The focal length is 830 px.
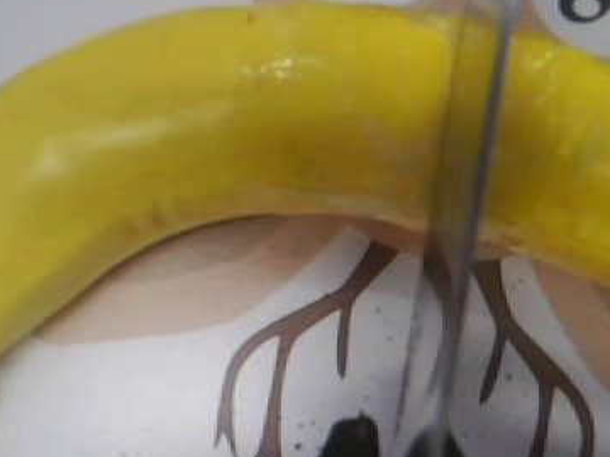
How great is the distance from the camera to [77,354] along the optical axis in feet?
0.49

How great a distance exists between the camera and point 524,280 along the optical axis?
0.478 feet

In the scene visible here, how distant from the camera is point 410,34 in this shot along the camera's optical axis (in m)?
0.12

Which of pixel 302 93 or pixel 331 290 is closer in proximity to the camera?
pixel 302 93

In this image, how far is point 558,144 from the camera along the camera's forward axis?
0.376 ft

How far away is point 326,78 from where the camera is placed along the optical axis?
4.60 inches

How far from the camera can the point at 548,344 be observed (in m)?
0.14

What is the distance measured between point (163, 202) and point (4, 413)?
53 mm

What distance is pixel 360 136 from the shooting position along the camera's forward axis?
0.12 m

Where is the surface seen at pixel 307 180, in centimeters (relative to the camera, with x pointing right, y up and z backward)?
(0.0, 0.7, -12.2)

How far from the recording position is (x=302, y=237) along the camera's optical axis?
0.15 m

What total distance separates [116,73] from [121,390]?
5.7 cm

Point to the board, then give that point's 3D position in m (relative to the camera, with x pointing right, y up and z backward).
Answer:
[83,444], at (-0.038, -0.037, -0.146)

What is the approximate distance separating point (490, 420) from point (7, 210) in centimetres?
8.5

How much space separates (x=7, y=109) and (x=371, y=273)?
0.06 metres

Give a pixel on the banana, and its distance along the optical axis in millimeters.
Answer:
(202, 137), 119 millimeters

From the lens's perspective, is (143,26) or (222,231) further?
(222,231)

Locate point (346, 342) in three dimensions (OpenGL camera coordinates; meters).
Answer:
(0.007, -0.020, -0.146)
